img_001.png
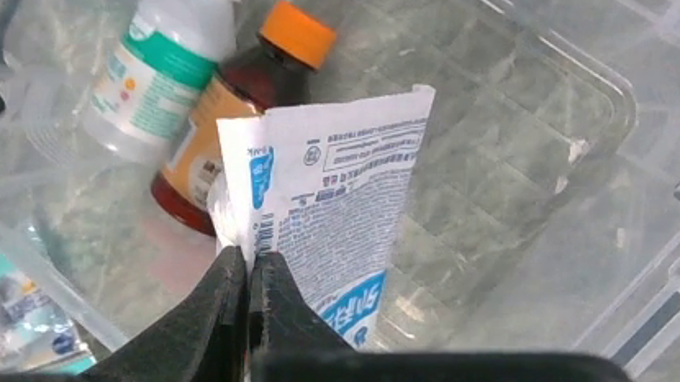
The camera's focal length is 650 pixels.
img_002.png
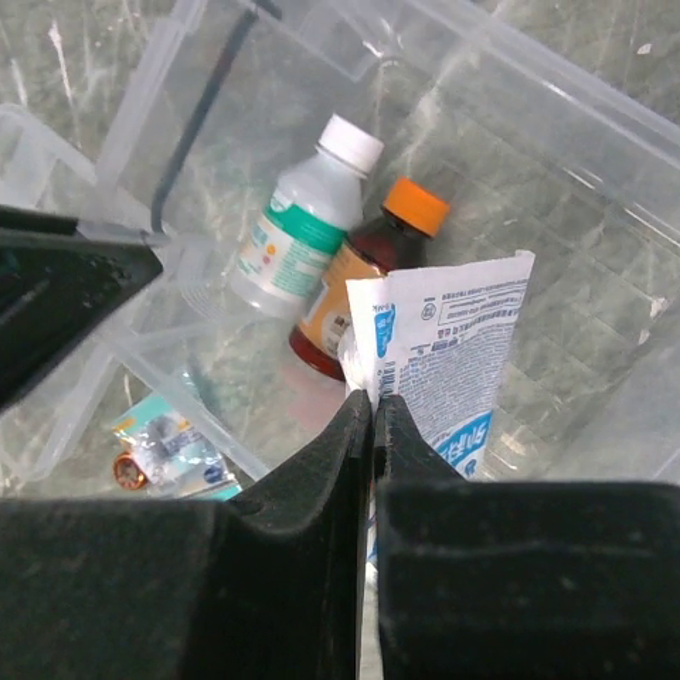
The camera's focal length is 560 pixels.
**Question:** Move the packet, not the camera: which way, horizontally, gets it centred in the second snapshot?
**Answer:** right

